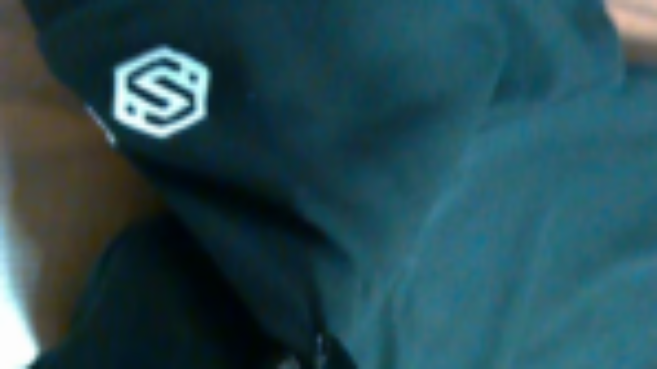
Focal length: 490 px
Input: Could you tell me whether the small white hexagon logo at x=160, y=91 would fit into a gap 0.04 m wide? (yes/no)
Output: Yes.
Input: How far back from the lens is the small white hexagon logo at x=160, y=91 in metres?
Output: 0.116
